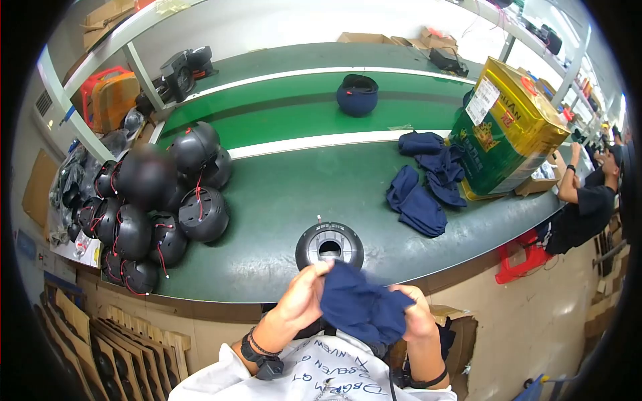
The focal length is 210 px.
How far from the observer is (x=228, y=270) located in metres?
0.42

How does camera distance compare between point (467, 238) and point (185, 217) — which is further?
point (467, 238)

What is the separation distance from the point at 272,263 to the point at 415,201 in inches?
14.09

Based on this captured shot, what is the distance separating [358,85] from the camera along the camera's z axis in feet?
2.00

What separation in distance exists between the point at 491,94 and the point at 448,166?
0.787ft

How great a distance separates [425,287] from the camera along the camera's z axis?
1.00m

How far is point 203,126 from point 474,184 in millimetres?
716

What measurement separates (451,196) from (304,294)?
440 millimetres

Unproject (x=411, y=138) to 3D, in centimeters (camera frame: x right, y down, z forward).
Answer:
(25.0, -15.5, 53.3)

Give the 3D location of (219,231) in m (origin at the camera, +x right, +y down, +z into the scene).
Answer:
(-0.241, 0.090, 0.428)

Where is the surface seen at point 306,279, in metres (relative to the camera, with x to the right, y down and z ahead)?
(-0.025, 0.123, 0.273)

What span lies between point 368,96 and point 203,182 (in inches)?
21.01

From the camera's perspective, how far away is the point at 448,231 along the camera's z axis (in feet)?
1.50

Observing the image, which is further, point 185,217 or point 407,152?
point 407,152

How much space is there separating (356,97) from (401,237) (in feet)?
1.39

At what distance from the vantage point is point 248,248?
0.44 meters

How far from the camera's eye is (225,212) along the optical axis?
0.43 meters

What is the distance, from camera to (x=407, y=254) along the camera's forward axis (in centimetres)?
43.2

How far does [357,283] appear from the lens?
0.26 metres

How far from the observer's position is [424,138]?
1.698 feet
